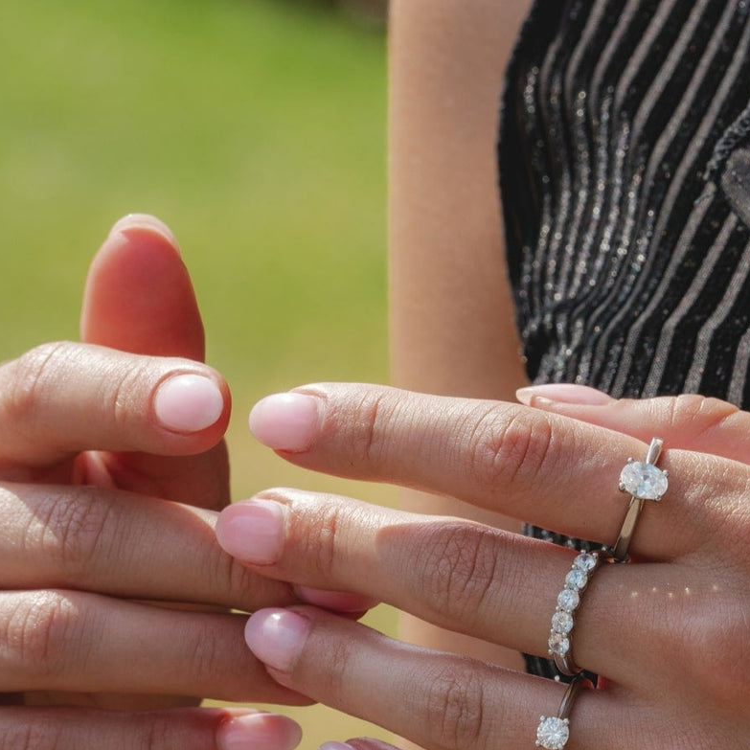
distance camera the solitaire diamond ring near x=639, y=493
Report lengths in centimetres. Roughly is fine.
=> Looks like 29 cm.
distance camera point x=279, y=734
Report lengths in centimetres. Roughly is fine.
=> Looks like 33 cm.
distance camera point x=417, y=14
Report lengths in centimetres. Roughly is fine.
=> Looks like 40 cm.
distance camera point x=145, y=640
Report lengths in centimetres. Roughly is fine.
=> Looks like 33 cm.
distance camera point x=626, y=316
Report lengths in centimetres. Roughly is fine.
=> Looks like 36 cm.
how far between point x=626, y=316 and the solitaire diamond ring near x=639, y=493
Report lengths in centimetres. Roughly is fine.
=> Looks like 8 cm.
